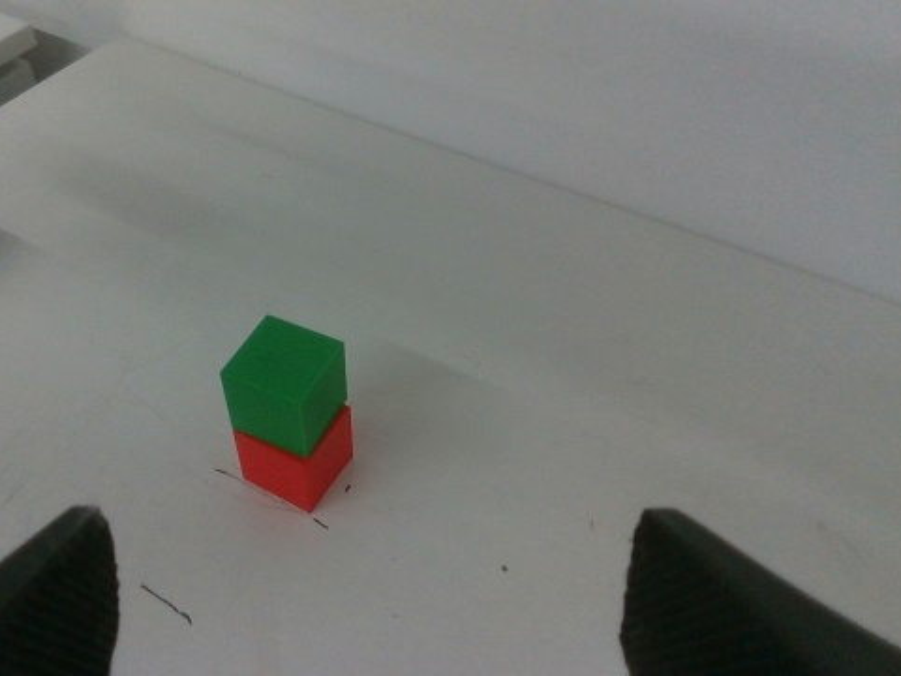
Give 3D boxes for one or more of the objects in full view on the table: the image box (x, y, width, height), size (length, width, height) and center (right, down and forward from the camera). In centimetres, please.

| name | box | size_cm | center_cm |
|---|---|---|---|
| red cube | [235, 406, 118, 107] | [6.8, 3.7, 4.4] | [-9.0, 7.8, 49.8] |

